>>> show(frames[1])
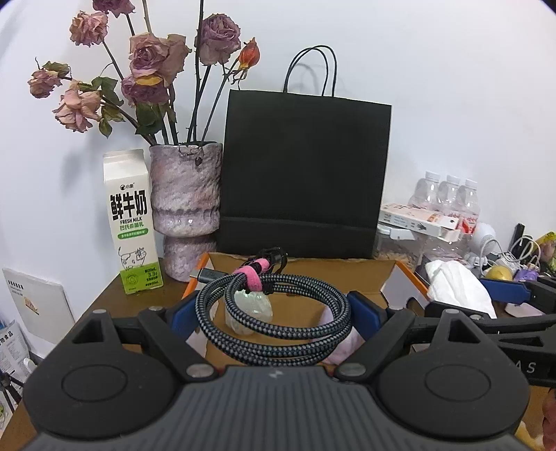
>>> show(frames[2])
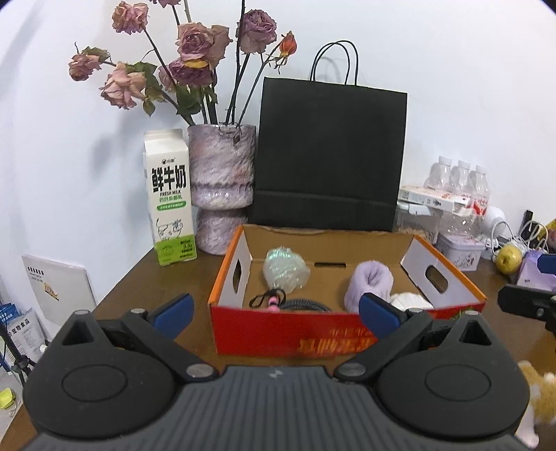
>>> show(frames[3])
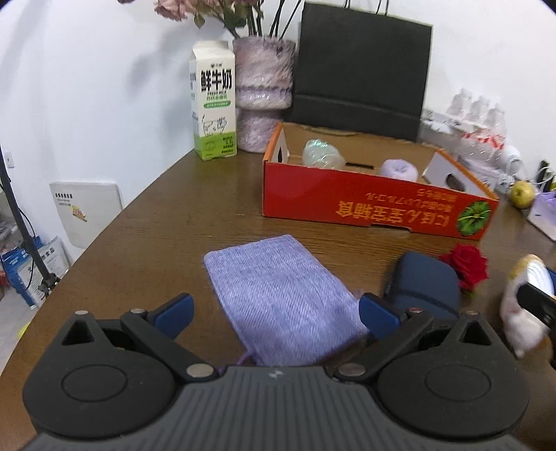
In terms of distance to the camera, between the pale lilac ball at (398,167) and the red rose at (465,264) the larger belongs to the pale lilac ball.
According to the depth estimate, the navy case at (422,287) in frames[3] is 18.7 centimeters from the camera.
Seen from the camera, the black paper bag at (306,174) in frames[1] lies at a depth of 38.3 centimeters.
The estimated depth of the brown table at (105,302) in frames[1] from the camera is 35.4 centimeters.
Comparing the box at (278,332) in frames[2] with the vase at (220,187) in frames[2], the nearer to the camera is the box.
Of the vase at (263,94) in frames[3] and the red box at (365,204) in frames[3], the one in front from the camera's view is the red box.
